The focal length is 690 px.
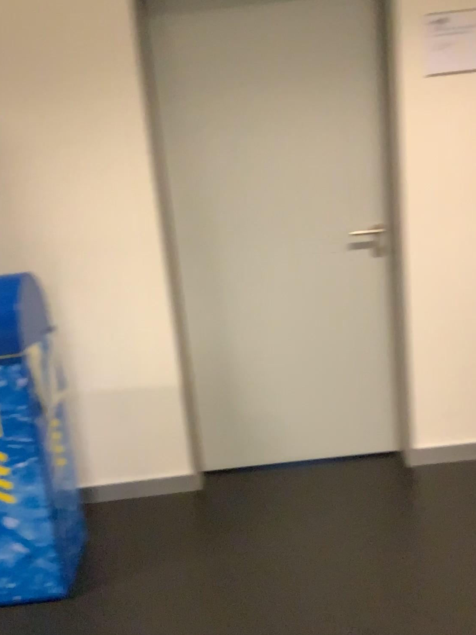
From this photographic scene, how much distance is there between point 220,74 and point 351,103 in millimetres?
525

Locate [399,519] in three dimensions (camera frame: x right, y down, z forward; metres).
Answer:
(0.61, 0.76, 2.58)

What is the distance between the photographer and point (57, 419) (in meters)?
2.35

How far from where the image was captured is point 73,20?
2.47 meters

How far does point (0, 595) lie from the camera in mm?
2296

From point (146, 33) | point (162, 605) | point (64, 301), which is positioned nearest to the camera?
point (162, 605)

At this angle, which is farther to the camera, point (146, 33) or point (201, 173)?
point (201, 173)

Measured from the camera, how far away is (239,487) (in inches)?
116

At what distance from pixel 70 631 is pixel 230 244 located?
60.8 inches

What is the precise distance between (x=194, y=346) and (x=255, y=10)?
135 centimetres

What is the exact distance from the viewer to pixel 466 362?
2.87 meters

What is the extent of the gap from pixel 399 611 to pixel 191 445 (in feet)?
3.75

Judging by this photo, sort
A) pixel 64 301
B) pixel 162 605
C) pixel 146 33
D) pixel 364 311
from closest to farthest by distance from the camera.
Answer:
pixel 162 605 < pixel 146 33 < pixel 64 301 < pixel 364 311

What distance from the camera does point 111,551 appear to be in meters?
2.54

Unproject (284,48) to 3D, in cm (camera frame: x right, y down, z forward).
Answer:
(18, -103, 265)

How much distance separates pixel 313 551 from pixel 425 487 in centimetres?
61

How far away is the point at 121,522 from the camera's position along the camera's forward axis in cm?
273

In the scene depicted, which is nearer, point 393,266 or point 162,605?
point 162,605

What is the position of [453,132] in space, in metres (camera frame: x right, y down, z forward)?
(0.82, -0.70, 2.62)

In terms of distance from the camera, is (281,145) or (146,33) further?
(281,145)

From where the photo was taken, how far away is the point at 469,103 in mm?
2597

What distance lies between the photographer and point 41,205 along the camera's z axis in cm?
263

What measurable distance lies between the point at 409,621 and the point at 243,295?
1.40m
